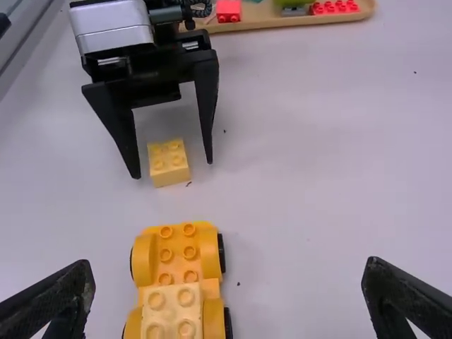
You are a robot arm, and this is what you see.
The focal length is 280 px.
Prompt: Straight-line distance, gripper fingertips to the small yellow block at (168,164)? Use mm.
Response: 149 millimetres

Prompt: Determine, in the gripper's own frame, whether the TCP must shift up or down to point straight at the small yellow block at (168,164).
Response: down

